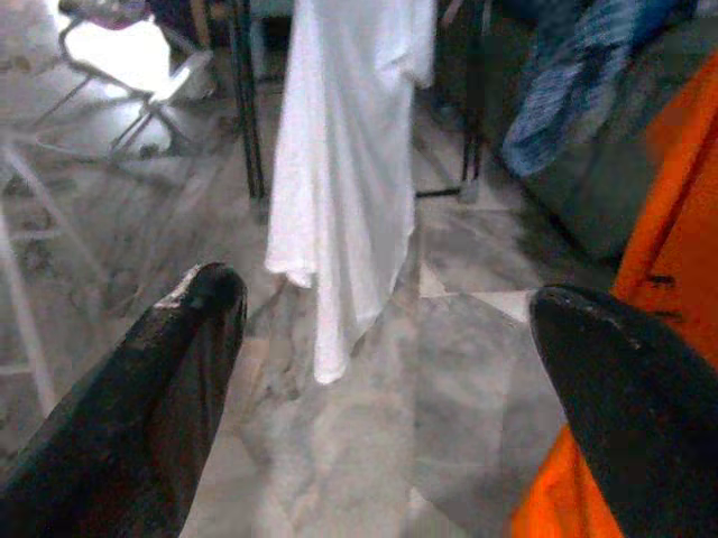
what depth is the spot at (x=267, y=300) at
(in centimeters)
Approx. 95.5 cm

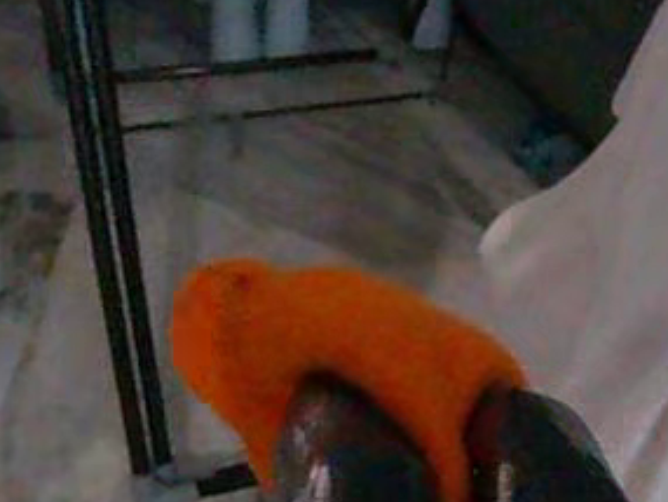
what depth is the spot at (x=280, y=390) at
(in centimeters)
Approx. 8.6 cm

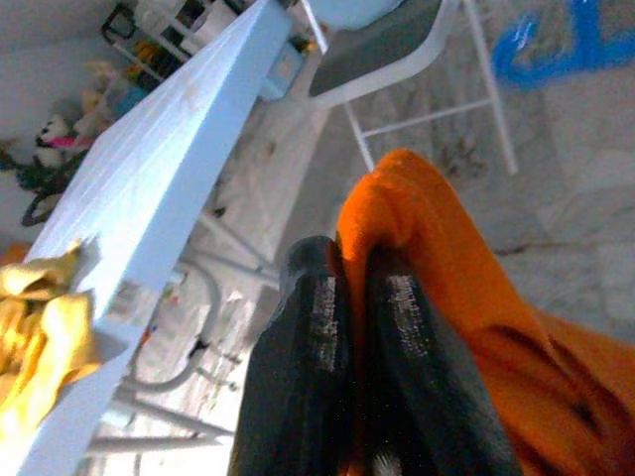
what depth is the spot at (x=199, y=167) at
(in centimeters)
Approx. 41.9 cm

